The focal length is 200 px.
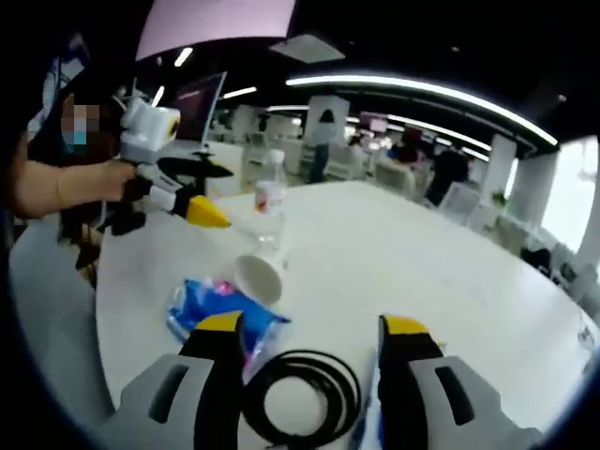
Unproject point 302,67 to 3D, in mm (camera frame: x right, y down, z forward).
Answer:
(-147, -3695, 3423)

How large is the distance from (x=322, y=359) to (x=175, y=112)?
34.7cm

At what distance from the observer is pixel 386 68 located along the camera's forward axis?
274.1 centimetres

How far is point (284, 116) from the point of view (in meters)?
5.032

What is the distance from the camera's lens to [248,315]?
0.218m

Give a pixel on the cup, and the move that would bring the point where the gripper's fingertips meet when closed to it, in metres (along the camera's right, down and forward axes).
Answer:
(261, 277), offset (-0.071, 0.005, 0.110)

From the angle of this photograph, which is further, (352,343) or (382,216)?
(382,216)

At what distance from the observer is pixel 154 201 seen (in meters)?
0.165

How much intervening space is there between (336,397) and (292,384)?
4.6 centimetres

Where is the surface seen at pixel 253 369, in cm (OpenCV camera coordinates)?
(-5.4, 13.8, 15.3)

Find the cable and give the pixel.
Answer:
(305, 398)

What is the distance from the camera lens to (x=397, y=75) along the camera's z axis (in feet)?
8.937

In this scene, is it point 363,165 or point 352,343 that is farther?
point 363,165

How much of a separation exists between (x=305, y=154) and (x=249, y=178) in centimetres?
131.4

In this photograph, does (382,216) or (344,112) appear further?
(344,112)

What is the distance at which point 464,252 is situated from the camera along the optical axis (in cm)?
50.0

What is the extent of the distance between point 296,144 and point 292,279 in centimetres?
402.6

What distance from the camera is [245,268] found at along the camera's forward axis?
242 millimetres

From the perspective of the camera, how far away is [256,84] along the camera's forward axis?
4.334 meters
